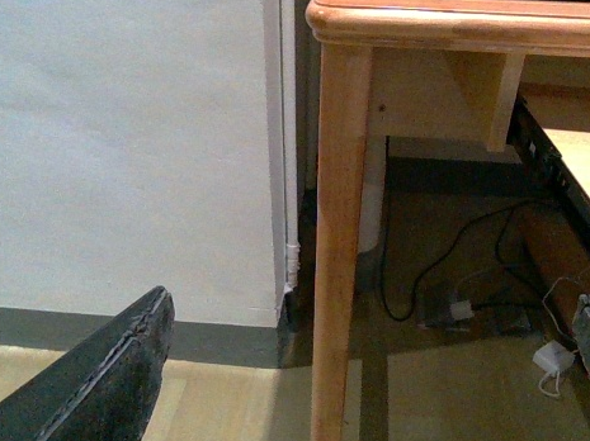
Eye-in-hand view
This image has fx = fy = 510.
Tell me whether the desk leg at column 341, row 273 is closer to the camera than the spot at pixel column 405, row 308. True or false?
true
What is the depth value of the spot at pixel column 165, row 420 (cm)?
89.4 cm
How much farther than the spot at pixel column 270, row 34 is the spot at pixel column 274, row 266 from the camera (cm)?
19.9 cm
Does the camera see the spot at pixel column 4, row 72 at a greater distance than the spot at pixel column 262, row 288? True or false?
false
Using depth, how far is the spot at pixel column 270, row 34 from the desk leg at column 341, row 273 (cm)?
35.4 cm
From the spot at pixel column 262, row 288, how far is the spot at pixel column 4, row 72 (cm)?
49.7 cm
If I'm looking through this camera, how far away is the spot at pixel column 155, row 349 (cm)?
9.4 cm
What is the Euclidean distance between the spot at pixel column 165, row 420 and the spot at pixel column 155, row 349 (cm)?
88.4 cm
